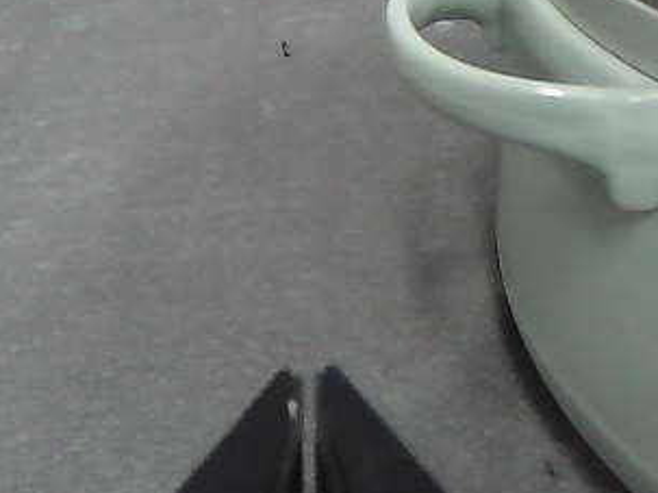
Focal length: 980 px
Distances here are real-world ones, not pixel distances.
The point at (35, 48) from the point at (142, 485), distance? 29.2 centimetres
Depth-wise, which is further back, the point at (46, 66) or the point at (135, 359)? the point at (46, 66)
How much distance lies between the point at (320, 27) and the point at (46, 66), point to point? 13.7 centimetres
How much distance separates the camera from the point at (589, 44)? 18.6 centimetres
What distance is the point at (168, 124) from the camera at? 42.3 centimetres
the point at (320, 27) further from lens than the point at (142, 485)
Answer yes or no. yes
